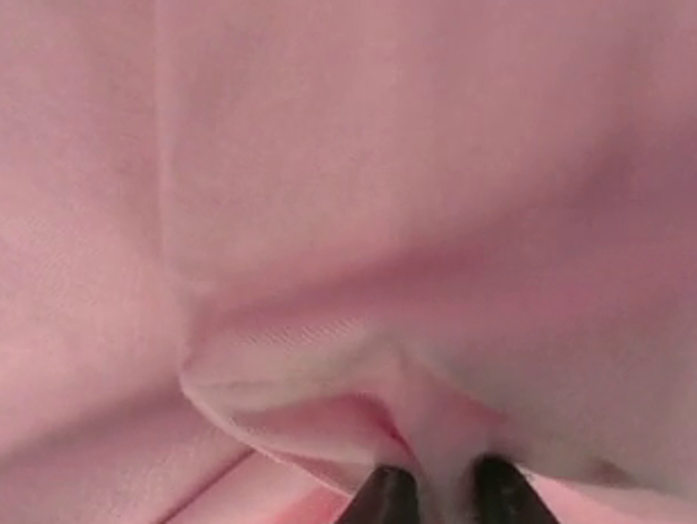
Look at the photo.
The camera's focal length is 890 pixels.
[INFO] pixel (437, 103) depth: 0.125 meters
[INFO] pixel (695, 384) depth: 0.118 meters
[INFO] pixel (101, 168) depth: 0.141 meters
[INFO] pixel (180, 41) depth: 0.126 meters
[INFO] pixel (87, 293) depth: 0.152 meters
